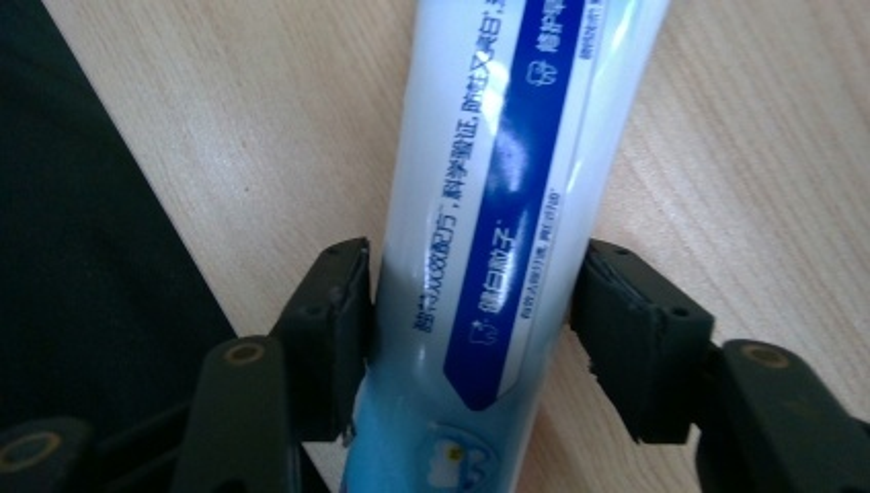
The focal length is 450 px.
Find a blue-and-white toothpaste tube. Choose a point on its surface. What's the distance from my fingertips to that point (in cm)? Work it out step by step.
Where the fingertips would meet: at (469, 272), depth ≈ 11.2 cm
Blue-and-white toothpaste tube: at (526, 66), depth ≈ 7.0 cm
Ahead = object depth − fingertip depth = 7.0 − 11.2 = -4.2 cm
Right of the fingertips ≈ 0.6 cm
Down from the fingertips ≈ -3.5 cm
Straight-line distance = √(ahead² + right² + down²) = √((-4.2)² + 0.6² + (-3.5)²) = 5.5 cm
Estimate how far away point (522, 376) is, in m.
0.077
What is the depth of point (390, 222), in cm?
8.1
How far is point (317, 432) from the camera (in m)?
0.069
